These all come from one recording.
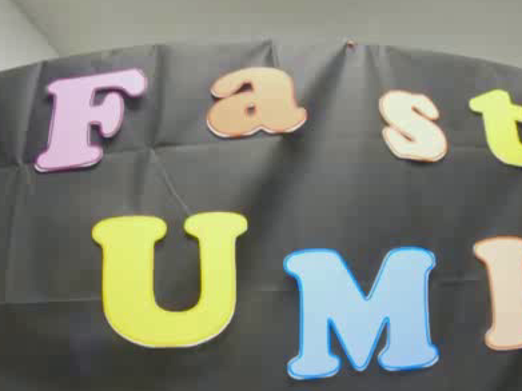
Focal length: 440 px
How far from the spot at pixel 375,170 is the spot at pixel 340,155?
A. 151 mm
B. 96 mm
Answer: B.
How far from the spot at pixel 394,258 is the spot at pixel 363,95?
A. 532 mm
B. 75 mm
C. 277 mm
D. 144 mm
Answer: A.
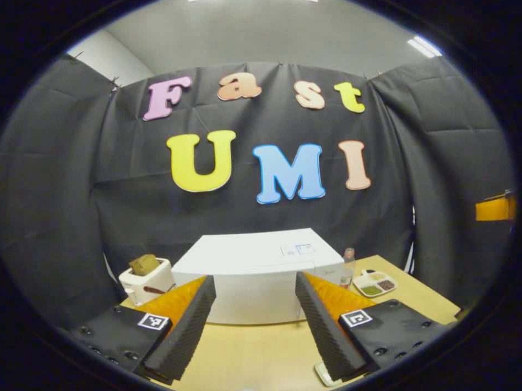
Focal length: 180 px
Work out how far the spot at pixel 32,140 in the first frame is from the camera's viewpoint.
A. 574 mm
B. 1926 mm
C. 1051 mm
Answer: C.
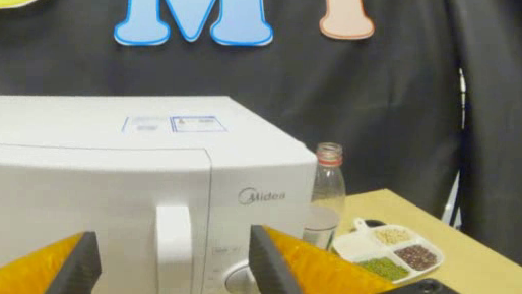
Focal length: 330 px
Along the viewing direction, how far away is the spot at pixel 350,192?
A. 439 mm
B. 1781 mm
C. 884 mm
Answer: C.
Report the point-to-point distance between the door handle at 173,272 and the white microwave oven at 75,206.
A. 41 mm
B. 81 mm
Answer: B.
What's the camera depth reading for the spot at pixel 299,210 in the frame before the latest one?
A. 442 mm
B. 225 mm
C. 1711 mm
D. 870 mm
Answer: D.
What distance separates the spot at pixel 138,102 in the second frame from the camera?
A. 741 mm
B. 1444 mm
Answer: A.
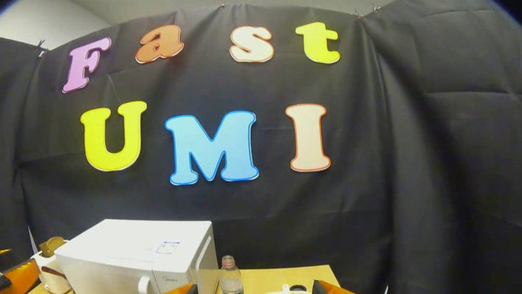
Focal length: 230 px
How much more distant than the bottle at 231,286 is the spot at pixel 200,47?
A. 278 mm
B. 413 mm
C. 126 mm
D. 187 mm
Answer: B.
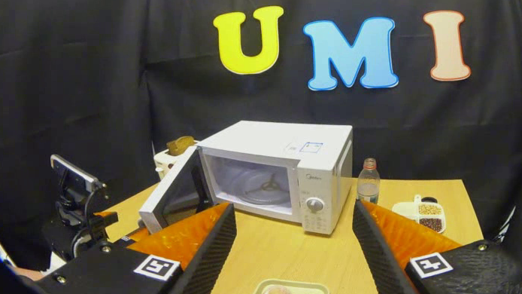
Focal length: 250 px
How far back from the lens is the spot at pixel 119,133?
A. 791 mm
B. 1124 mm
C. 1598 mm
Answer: B.
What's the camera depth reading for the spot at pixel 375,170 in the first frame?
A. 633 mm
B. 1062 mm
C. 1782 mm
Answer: B.
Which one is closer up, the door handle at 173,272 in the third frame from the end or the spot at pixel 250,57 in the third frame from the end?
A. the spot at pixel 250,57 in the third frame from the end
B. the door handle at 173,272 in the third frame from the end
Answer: B.
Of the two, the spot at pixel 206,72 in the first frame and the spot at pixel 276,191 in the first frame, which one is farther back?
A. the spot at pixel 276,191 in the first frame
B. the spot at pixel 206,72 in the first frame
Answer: B.
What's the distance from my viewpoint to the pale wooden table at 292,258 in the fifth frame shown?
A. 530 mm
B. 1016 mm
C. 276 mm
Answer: A.
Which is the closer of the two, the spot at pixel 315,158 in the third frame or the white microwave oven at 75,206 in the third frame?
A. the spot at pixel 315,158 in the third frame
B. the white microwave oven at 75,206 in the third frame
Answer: B.
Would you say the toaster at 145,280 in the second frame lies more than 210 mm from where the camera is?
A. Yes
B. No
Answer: A.
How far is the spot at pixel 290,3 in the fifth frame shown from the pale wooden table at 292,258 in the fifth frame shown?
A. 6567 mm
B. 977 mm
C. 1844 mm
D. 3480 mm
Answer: B.
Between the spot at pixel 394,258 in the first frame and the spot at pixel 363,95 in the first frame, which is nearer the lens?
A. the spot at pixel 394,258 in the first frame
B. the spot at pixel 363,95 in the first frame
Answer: A.
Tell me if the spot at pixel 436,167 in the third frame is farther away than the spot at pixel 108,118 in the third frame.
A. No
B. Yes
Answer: B.
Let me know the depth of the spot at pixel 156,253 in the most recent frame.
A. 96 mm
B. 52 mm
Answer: A.
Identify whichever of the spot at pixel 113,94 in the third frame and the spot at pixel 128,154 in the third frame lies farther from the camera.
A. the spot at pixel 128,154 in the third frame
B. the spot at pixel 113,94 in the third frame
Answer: B.
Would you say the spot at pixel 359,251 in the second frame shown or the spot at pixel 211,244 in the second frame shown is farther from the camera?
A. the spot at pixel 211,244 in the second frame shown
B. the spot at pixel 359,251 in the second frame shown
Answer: B.
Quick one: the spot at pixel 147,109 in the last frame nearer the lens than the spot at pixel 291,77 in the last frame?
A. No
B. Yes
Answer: A.
